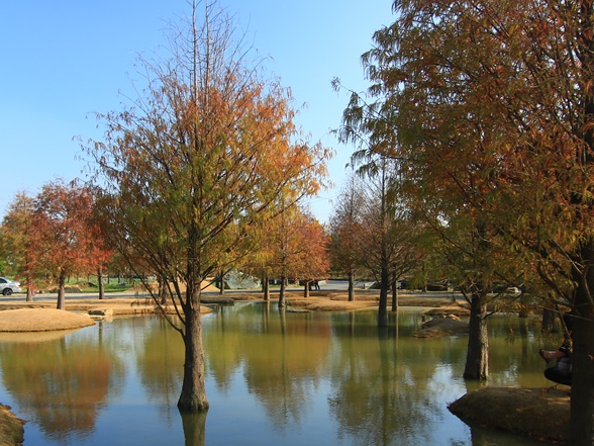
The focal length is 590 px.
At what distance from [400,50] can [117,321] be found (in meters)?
27.7

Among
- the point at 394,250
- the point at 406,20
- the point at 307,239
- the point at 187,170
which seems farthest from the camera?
the point at 307,239

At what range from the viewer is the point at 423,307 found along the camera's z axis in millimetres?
41410

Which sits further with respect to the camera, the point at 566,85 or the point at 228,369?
the point at 228,369

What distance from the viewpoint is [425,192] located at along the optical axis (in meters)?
8.40

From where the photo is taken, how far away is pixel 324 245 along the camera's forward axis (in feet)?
152

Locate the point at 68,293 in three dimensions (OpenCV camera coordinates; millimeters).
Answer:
(-22119, 6812, 55233)

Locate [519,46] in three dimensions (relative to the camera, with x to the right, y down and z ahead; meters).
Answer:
(2.57, -2.04, 7.40)

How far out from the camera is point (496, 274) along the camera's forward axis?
7874 mm

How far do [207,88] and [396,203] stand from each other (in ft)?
15.1

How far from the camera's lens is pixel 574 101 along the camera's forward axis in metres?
7.40

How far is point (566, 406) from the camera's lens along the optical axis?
439 inches

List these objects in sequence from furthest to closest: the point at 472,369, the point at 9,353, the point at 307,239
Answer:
1. the point at 307,239
2. the point at 9,353
3. the point at 472,369

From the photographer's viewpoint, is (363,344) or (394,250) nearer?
(363,344)

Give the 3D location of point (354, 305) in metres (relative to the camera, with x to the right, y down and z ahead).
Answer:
(3.85, 5.74, 41.05)

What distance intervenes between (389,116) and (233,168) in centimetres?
375

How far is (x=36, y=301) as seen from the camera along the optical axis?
1549 inches

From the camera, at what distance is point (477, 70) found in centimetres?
792

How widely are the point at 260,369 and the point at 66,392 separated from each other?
582cm

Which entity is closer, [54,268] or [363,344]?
[363,344]

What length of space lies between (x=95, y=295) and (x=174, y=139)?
1633 inches

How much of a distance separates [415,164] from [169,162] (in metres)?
5.52

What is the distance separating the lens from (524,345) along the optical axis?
75.6 feet
